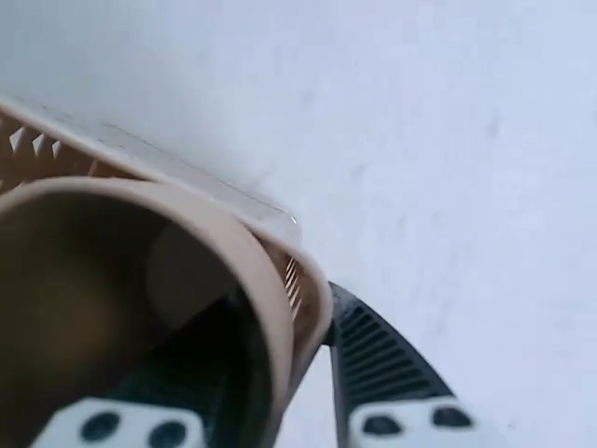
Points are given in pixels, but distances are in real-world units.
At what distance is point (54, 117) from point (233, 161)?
10.9 centimetres

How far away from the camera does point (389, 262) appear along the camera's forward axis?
0.279 meters

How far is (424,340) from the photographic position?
0.285 m

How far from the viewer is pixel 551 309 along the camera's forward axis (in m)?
0.288

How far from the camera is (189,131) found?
0.262m

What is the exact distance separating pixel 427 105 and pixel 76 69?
8.56 inches

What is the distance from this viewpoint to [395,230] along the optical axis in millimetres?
278

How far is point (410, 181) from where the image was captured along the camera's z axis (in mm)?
276

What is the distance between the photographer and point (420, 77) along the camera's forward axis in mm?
270

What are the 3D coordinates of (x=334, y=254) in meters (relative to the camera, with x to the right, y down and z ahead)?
(0.017, 0.020, 0.276)

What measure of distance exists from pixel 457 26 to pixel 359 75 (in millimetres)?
71

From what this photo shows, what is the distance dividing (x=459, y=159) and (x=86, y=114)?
0.774 ft

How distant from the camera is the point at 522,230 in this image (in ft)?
0.929

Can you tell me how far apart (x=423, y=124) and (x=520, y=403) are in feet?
0.662

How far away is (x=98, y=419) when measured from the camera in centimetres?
7.4

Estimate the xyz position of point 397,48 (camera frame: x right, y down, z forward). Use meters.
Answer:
(0.057, -0.112, 0.268)

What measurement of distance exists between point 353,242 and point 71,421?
0.217 metres

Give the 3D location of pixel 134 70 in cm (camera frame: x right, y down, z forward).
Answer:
(-10.5, -9.4, 25.7)
